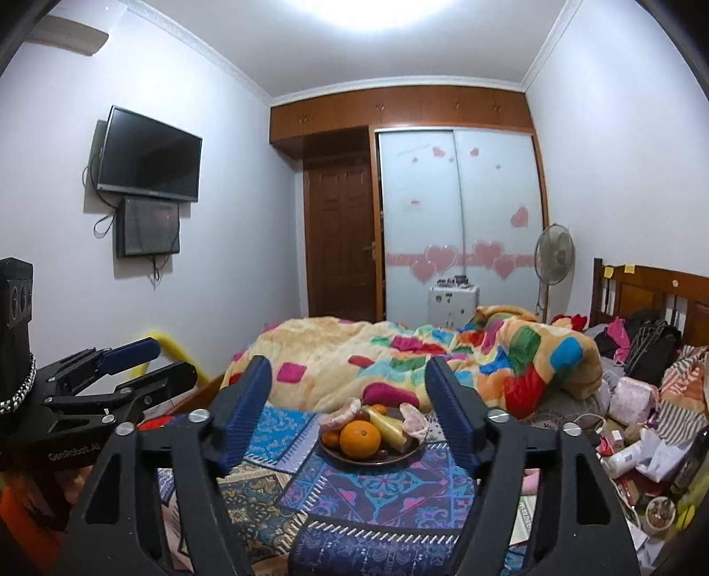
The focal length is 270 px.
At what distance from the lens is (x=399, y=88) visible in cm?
198.0

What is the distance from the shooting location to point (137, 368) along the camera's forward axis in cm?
103.8

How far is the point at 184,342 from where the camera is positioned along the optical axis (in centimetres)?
144.2

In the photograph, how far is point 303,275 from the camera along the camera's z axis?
3165 mm

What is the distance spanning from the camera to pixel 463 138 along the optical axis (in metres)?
1.96

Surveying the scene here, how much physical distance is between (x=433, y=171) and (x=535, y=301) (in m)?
1.42

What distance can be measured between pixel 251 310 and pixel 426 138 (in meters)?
2.13

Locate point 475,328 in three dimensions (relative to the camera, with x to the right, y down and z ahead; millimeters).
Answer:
(641, 173, 1249)

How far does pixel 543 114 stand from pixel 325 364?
254.1 cm

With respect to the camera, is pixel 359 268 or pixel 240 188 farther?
pixel 359 268

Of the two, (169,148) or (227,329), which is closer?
(169,148)

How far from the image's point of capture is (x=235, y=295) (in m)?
2.00

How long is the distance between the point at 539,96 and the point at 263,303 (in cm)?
313.9

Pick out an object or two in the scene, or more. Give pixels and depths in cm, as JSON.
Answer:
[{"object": "fan", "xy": [554, 257], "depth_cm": 145.5}, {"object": "banana", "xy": [392, 428], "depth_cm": 41.3}, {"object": "small tangerine", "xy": [330, 437], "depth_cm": 41.6}, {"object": "dark plate", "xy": [377, 461], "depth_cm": 37.6}]

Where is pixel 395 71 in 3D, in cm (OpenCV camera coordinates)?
(43.5, -199.2, 182.8)

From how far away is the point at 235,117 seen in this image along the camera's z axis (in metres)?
1.79

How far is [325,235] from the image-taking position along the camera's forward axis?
3040 mm

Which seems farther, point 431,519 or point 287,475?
point 287,475
